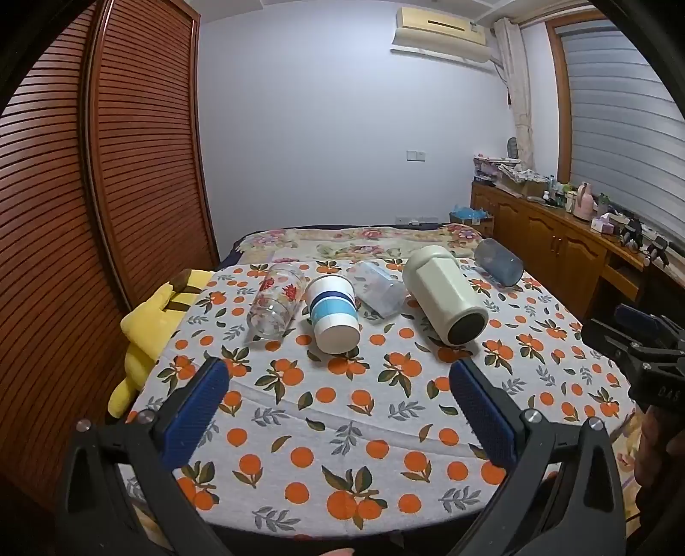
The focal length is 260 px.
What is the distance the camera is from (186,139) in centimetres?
94.0

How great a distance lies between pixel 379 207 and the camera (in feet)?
7.44

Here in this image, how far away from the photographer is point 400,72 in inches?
64.38

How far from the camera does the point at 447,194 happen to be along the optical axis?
2234 mm

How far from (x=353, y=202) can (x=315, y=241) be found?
3.282ft

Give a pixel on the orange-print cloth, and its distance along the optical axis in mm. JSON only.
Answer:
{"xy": [343, 449], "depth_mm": 206}

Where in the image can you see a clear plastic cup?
(379, 291)

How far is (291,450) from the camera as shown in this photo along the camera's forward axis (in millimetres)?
204

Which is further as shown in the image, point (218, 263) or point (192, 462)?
point (218, 263)

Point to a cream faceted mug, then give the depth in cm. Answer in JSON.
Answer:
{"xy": [445, 295], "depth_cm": 30.8}

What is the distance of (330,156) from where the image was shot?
2005mm

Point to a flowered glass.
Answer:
[276, 302]

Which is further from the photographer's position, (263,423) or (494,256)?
(494,256)

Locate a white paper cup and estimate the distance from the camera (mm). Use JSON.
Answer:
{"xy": [333, 314], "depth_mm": 299}

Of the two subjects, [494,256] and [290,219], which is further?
[290,219]

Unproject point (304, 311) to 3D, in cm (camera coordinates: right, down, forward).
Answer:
(-5.4, 4.1, 39.8)

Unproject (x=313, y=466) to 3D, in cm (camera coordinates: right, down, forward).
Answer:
(-2.4, 16.0, 18.9)

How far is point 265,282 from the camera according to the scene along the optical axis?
0.36m

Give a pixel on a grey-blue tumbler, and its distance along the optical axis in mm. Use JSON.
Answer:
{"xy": [499, 262], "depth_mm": 438}

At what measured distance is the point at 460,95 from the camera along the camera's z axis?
1732 mm

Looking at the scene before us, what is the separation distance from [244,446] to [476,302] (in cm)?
30.0

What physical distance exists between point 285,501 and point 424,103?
2511 millimetres

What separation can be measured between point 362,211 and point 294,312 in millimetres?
2023
